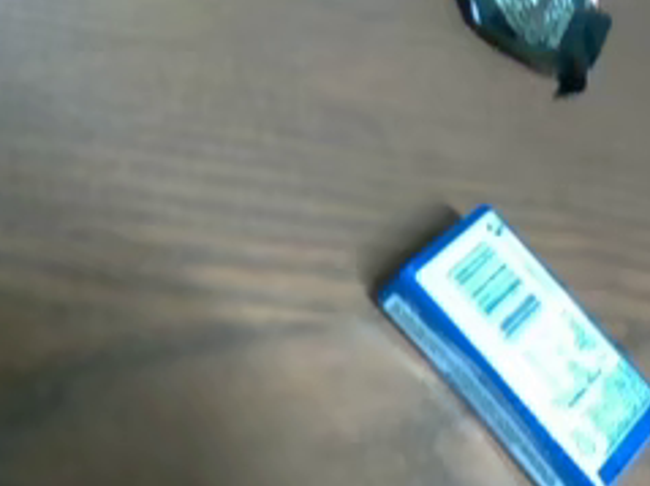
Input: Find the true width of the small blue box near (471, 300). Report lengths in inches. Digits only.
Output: 1.5
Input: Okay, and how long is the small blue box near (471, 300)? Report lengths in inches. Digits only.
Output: 3.0
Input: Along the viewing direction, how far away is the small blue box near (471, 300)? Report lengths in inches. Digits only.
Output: 8.9
